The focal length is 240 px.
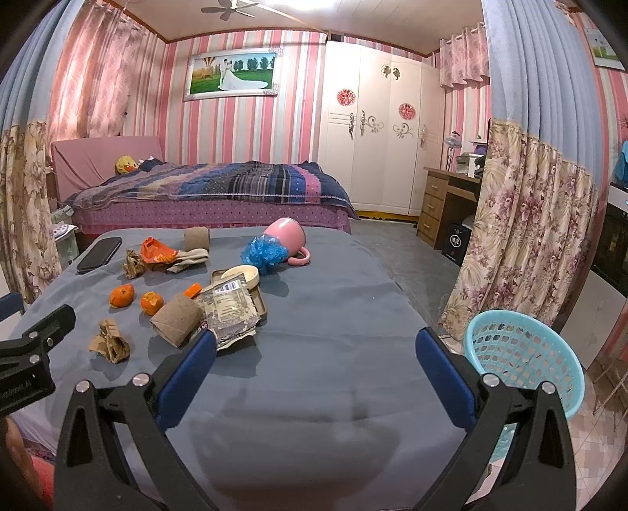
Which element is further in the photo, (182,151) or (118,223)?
(182,151)

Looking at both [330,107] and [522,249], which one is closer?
[522,249]

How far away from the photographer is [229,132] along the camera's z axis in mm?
2797

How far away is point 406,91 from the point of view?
2.241m

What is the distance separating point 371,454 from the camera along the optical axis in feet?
0.506

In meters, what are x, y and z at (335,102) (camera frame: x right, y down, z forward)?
(0.227, -1.716, 2.262)

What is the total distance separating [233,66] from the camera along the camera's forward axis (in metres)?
2.369

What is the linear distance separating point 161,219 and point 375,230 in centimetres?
195.1

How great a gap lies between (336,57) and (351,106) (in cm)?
65.0

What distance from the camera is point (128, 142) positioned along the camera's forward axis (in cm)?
192.4

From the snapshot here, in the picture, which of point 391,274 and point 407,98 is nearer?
point 391,274

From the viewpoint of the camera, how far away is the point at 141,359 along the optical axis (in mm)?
210

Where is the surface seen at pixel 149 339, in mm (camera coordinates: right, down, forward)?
(-209, 102, 241)

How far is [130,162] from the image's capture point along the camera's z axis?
74.23 inches

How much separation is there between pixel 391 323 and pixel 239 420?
0.234 meters

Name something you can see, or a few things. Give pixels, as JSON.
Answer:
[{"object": "turquoise plastic lattice basket", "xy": [522, 362]}]

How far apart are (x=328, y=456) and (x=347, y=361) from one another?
117 millimetres

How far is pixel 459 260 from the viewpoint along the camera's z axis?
1.793 meters
